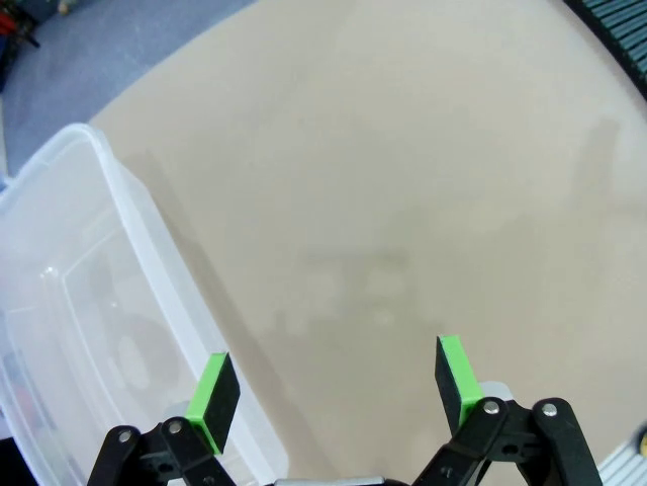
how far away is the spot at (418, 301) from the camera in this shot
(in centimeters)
Maybe 28.2 centimeters.
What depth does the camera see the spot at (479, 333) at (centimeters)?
The depth is 27.4 centimeters.
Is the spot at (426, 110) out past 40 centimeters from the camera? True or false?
false
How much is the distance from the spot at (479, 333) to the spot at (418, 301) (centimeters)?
Roughly 5.9 centimeters in a straight line.
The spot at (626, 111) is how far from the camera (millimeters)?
Looks like 277 millimeters.
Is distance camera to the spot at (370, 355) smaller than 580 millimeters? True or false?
true
